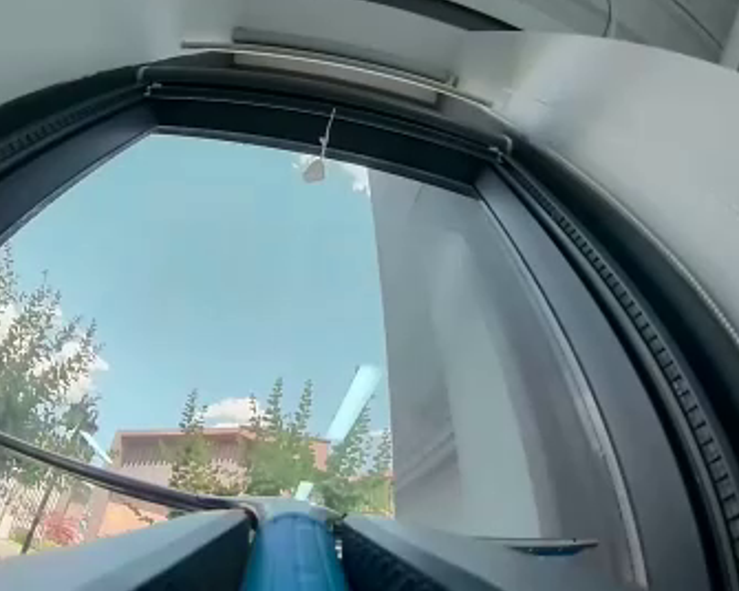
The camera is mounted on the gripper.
Depth check: is the spot at (490, 206) in front of the spot at (462, 84) from the camera's point of view?
(A) Yes
(B) No
Answer: A
What distance separates the spot at (568, 353) from the camera?
(A) 752mm
(B) 361mm
(C) 1564mm
Answer: B
camera to the spot at (69, 84) distance pls
(A) 322mm
(B) 550mm
Answer: A
Can you measure the spot at (568, 353) to the spot at (570, 100)?
(A) 463mm
(B) 1004mm
Answer: A
What's the distance to the spot at (523, 126) from the camera position?
(A) 346mm
(B) 678mm
(C) 177mm
(D) 90mm
Answer: B
